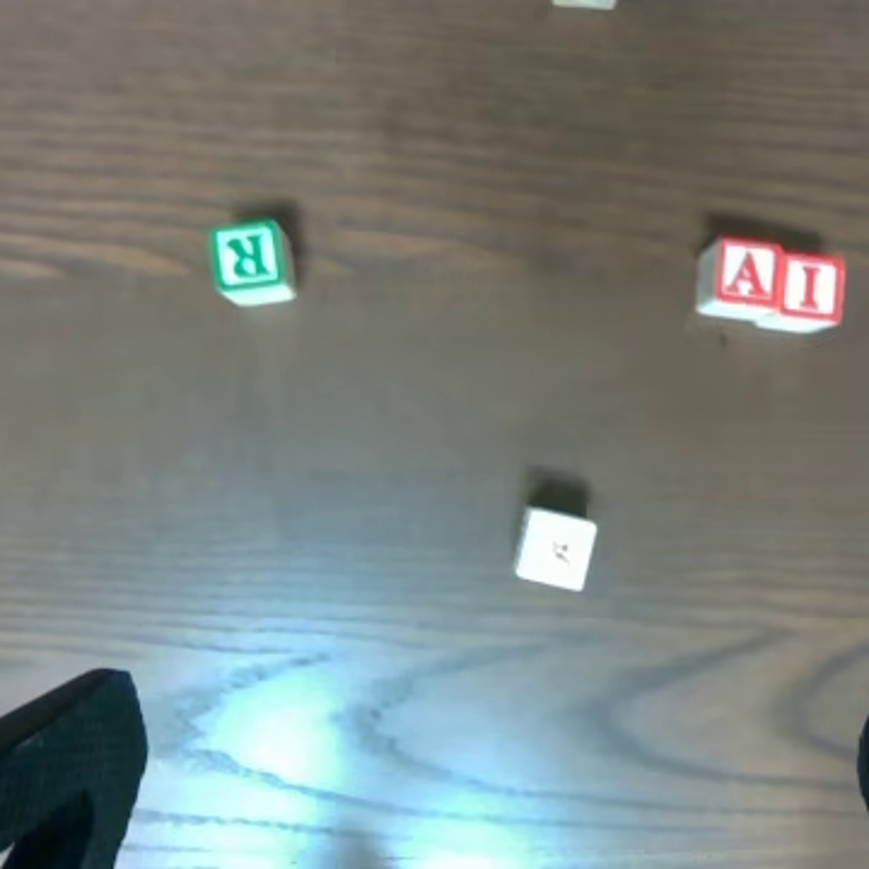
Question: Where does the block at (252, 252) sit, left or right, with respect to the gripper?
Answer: left

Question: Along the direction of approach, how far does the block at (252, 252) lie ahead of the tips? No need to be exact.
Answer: 27 cm

